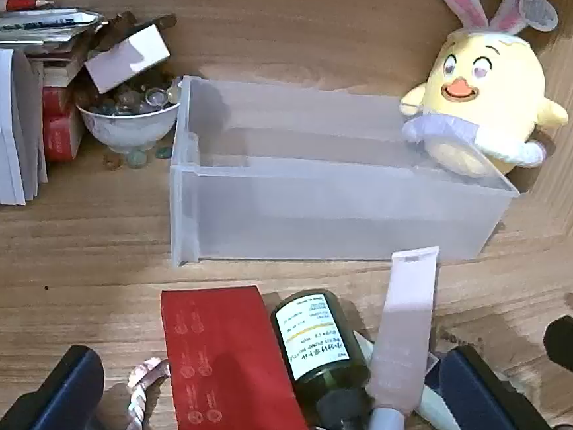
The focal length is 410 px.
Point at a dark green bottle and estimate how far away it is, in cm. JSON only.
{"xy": [325, 362], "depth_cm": 18.1}
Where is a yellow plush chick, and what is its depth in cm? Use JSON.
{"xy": [487, 76], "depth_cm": 36.1}
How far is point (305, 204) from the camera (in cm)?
25.4
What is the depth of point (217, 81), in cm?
34.6
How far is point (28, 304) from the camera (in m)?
0.221
